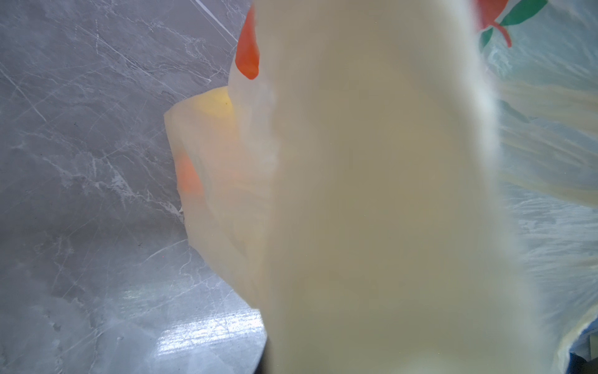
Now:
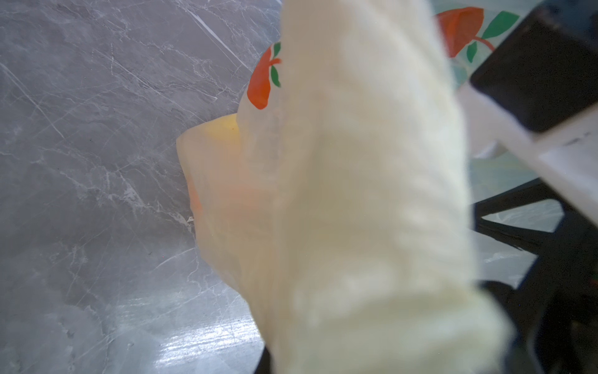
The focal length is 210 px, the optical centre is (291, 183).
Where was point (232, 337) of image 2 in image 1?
[226, 331]
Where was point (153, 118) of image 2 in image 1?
[142, 102]
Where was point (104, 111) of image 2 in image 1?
[89, 93]
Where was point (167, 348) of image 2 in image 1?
[159, 342]
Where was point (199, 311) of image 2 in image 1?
[191, 305]
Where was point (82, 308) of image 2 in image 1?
[68, 300]
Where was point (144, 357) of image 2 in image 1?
[134, 351]
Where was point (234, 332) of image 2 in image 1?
[228, 327]
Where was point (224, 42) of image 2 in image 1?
[218, 19]
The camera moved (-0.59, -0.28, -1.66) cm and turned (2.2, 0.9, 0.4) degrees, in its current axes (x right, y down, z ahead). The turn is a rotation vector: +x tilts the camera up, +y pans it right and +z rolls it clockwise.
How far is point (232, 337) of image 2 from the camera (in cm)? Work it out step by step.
Same point in image 1: (226, 331)
Lens distortion: small, but non-square pixels can throw off triangulation
Depth by eye ≈ 24.0 cm
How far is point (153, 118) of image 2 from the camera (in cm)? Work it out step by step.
Same point in image 1: (142, 102)
Lens distortion: small
Without the rotation = (142, 102) rotated by (-2.2, -0.9, -0.4) degrees = (139, 111)
Parallax in x = 139 - 153 = -14 px
Pixels from centre = 139 - 291 = -152 px
Depth = (focal length × move right - pixels from centre × move ahead) / parallax = (210 × (-0.59) - (-152) × (-1.66)) / (-14) = (-123.9 - 252.32) / (-14) = -376.22 / (-14) = 26.9 cm
